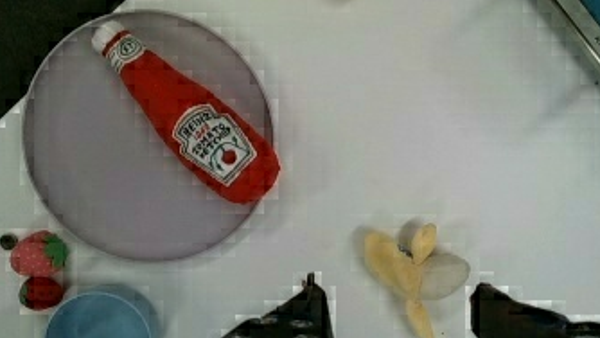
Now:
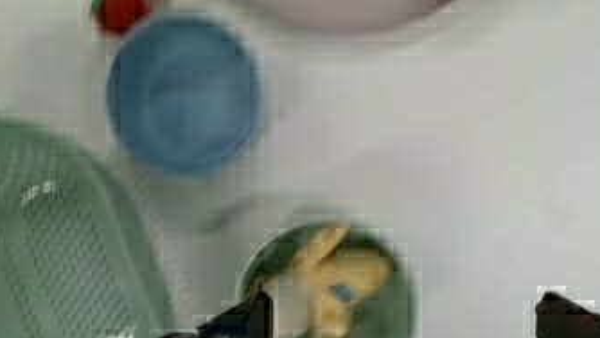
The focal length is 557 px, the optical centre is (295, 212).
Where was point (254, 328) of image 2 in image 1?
on the gripper
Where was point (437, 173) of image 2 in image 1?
out of view
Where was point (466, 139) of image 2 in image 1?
out of view
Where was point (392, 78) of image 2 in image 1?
out of view
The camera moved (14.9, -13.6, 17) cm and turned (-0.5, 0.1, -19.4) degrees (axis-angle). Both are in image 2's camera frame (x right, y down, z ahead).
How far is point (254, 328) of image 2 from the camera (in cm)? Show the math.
Same point in image 1: it moves with the camera, so can't triangulate
Depth ≈ 13.1 cm
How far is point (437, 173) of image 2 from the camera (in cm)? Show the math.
Same point in image 1: out of view, so can't triangulate
Depth ≈ 43.6 cm
